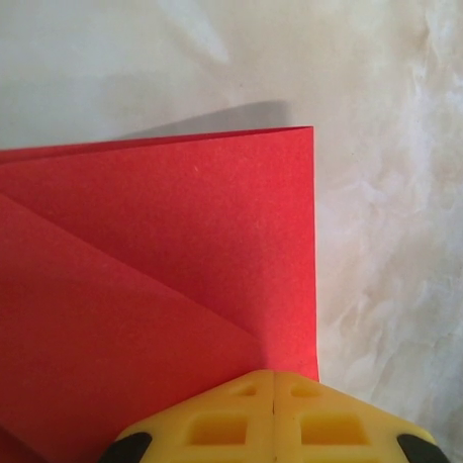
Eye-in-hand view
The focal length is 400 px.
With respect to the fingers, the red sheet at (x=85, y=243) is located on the left.
